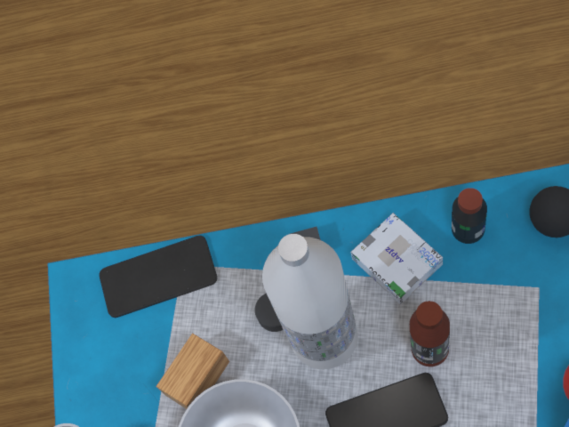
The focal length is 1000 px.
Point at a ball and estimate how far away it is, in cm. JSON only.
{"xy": [551, 212], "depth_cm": 125.7}
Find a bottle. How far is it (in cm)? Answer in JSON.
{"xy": [311, 301], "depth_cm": 106.0}
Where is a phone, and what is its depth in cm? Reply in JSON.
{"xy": [157, 276], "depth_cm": 135.6}
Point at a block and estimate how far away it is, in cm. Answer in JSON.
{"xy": [193, 371], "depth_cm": 125.2}
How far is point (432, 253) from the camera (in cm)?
129.4
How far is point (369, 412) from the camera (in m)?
1.24
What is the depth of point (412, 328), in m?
1.18
